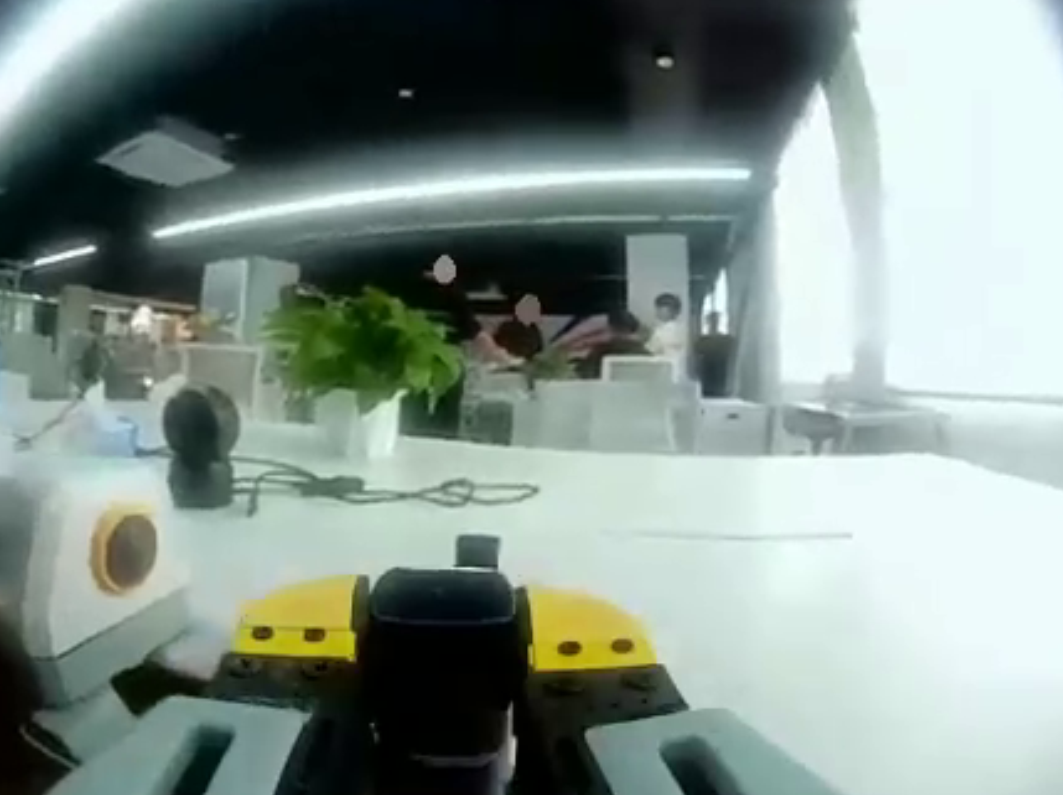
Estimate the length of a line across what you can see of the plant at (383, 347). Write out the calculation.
Real size ~ 31.1 cm
Endpoints: (280, 363), (444, 338)
Size in the image = sqrt((444 - 280)**2 + (363 - 338)**2) = 166 px
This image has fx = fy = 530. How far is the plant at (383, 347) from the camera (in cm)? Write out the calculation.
Depth = focal length * real size / size in the image = 530 * 31.1 / 166 = 99.3 cm
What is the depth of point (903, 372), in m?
1.586
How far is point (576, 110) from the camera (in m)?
3.257
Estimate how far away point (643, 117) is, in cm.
328.0
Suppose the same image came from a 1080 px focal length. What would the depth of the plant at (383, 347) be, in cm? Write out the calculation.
Depth = focal length * real size / size in the image = 1080 * 31.1 / 166 = 202.3 cm
